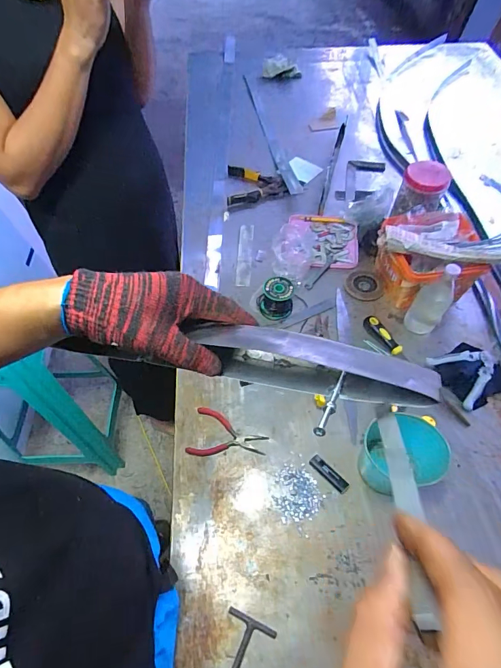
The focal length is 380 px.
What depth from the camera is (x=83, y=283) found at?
1.008 feet

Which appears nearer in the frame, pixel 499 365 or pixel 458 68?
pixel 499 365

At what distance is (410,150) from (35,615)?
1.529 m

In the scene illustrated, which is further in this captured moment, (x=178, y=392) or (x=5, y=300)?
(x=178, y=392)

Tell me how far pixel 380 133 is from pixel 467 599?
5.124ft

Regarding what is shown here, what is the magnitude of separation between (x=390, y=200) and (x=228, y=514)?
879 mm

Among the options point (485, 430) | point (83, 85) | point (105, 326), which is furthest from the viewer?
point (485, 430)

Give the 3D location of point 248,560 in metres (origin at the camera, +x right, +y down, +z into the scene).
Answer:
(-0.005, 0.385, 0.601)

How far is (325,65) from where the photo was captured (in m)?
1.704

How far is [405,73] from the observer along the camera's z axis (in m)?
1.683

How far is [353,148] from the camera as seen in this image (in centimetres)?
136.2

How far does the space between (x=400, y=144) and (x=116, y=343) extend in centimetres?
137.6

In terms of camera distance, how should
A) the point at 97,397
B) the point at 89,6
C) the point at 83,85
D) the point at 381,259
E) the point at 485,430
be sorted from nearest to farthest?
the point at 89,6 < the point at 83,85 < the point at 485,430 < the point at 381,259 < the point at 97,397

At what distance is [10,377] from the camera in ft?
3.207

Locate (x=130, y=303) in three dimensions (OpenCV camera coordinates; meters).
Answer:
(-0.097, -0.022, 0.309)

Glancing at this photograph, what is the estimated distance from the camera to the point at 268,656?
0.524 meters

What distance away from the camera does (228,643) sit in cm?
52.6

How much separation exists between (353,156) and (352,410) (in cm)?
93.1

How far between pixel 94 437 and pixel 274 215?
0.872 meters

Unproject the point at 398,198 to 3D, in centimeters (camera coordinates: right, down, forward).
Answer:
(39.5, -35.5, 111.1)

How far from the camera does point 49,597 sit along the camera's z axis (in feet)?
0.821

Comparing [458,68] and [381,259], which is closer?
[381,259]

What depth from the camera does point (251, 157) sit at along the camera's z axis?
1485mm
